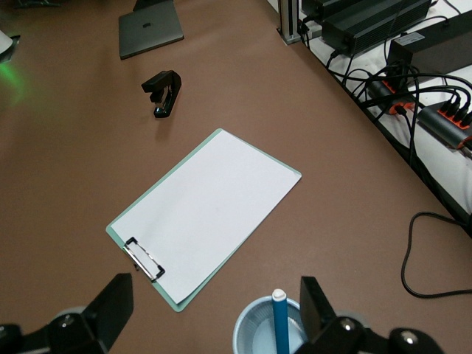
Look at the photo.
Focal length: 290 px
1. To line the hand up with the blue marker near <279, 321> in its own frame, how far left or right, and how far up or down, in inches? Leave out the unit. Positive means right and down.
(+2.3, +4.3)
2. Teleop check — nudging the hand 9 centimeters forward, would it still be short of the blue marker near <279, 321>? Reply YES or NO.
YES
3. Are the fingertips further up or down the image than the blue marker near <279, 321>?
up
